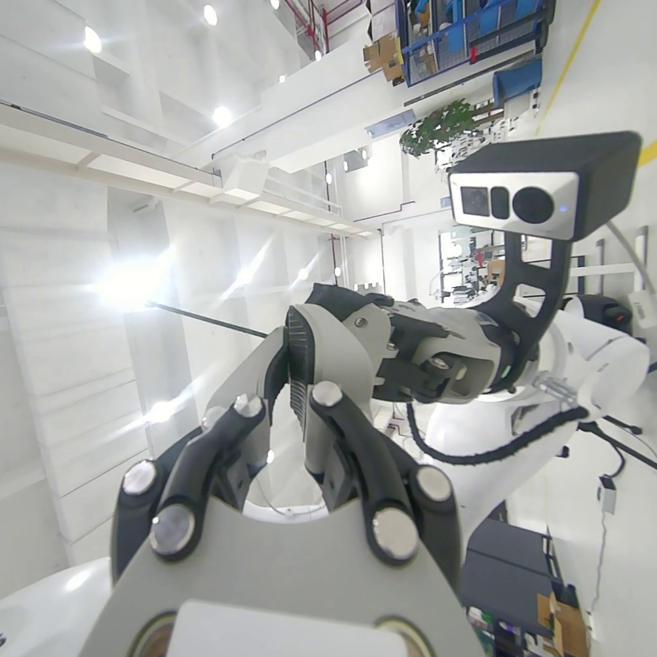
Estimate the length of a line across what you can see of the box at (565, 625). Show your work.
Actual span ≈ 31.5 cm
Opposite edges: (553, 633), (581, 616)
Apparent span = √((581 - 553)² + (633 - 616)²) = 33 px
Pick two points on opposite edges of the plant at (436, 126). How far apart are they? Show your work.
Actual span ≈ 52.7 cm
Opposite edges: (429, 114), (446, 144)
Apparent span = √((446 - 429)² + (144 - 114)²) = 34 px
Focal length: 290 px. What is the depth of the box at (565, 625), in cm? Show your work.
Depth = focal length × actual span / apparent span = 290 × 31.5 / 33 = 276.8 cm
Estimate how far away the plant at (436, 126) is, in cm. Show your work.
Depth = focal length × actual span / apparent span = 290 × 52.7 / 34 = 449.5 cm
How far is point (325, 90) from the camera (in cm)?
477.1
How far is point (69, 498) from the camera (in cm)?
409.9
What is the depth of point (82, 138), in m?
3.66
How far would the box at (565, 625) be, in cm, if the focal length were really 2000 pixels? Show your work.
Depth = focal length × actual span / apparent span = 2000 × 31.5 / 33 = 1909.1 cm
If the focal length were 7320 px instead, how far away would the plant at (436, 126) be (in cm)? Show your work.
Depth = focal length × actual span / apparent span = 7320 × 52.7 / 34 = 11346.0 cm
